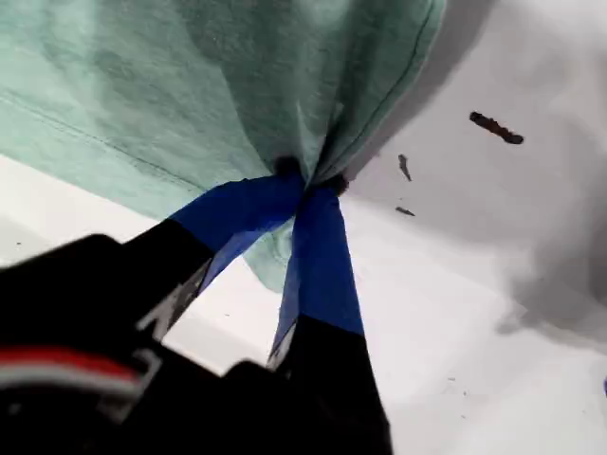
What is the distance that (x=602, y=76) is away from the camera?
0.378ft
